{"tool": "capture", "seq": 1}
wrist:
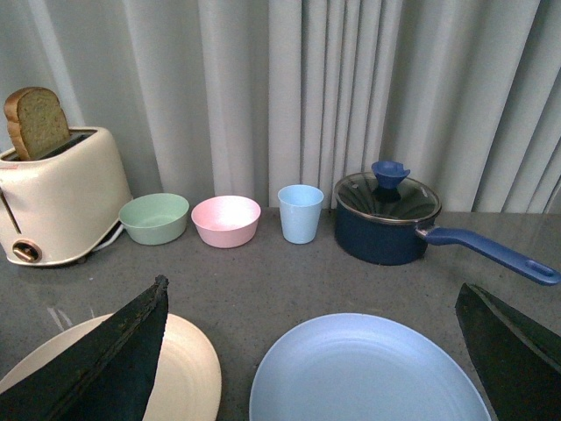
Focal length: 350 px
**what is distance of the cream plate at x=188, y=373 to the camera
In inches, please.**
14.4

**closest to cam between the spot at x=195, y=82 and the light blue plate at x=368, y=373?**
light blue plate at x=368, y=373

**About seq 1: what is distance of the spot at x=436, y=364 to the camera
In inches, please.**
14.8

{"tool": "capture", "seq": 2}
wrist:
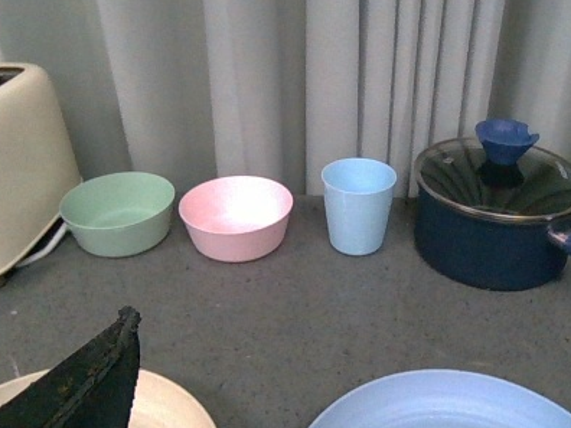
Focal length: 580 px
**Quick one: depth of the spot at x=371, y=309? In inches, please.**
20.3

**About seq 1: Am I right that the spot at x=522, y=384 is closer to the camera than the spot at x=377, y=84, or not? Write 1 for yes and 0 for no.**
1

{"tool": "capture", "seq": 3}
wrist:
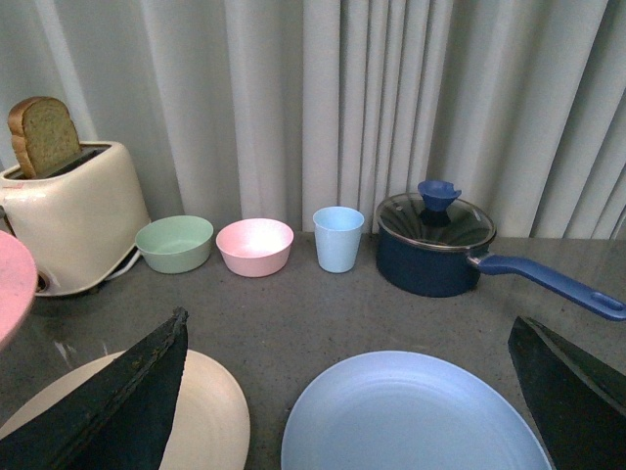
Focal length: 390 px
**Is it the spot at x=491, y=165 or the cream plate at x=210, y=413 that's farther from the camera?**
spot at x=491, y=165

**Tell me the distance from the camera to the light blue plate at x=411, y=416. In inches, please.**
14.9

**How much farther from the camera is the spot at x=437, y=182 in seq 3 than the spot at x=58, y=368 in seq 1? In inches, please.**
19.4

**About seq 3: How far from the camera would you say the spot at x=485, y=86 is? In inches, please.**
22.0

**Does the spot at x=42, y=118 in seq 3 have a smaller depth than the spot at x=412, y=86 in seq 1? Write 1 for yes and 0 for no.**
1

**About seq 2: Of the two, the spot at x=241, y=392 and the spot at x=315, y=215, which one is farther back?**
spot at x=315, y=215

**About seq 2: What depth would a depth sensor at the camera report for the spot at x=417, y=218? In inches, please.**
22.8

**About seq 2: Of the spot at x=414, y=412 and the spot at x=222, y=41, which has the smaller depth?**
spot at x=414, y=412

